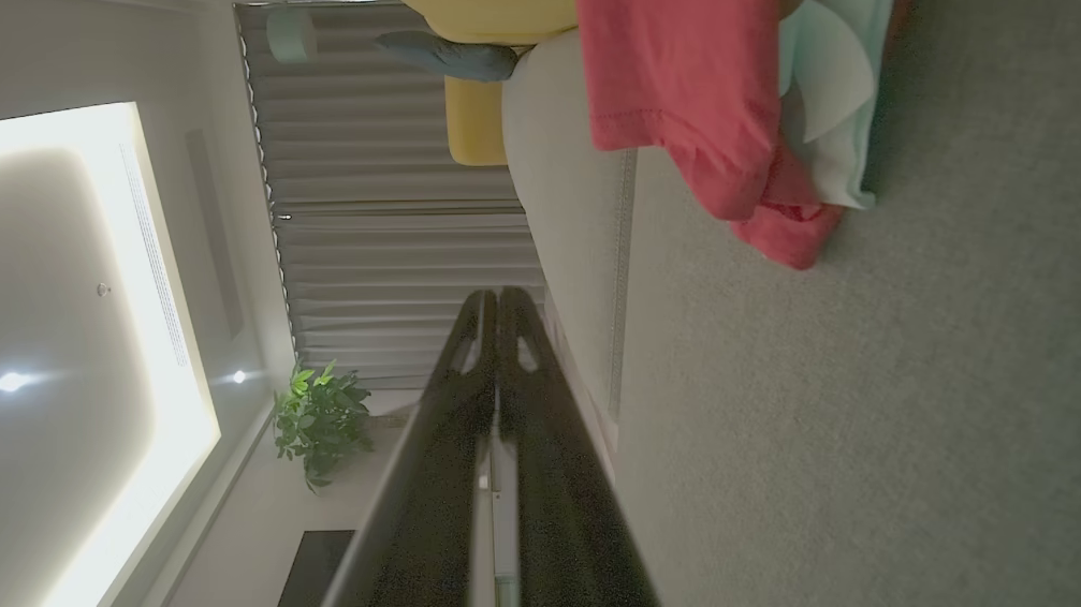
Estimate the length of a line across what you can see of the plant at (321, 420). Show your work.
Actual size ≈ 64.8 cm
Edges: (291, 381), (348, 454)
Apparent size = √((348 - 291)² + (454 - 381)²) = 93 px
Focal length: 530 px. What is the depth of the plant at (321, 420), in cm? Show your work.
Distance from the camera = focal length · actual size / apparent size = 530 · 64.8 / 93 = 369.3 cm
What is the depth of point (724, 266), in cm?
25.1
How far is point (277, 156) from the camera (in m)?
3.867
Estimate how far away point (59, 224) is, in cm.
223.6
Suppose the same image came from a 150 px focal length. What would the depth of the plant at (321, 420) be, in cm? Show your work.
Distance from the camera = focal length · actual size / apparent size = 150 · 64.8 / 93 = 104.5 cm
